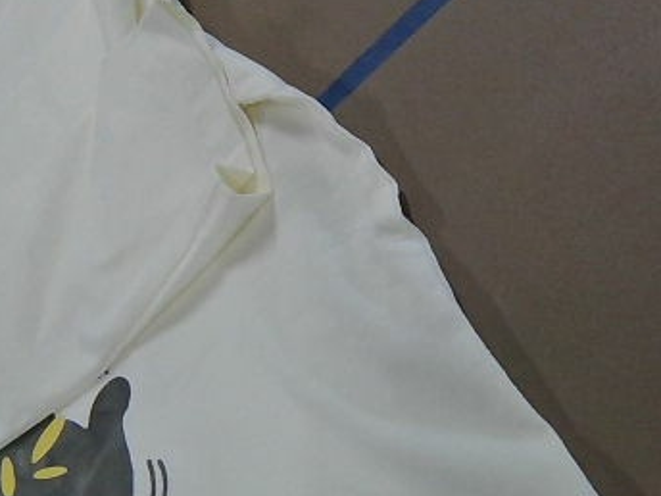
Is point x=563, y=247 further away from the camera than point x=308, y=289? True or false? -> false
How far is point x=548, y=239 from me, looking through this camera? Report lengths in cm. Leave out the unit. -> 28.0
Q: distance between point x=196, y=341 and point x=446, y=77? Report lengths in cm. Leave out the unit. -> 14.7
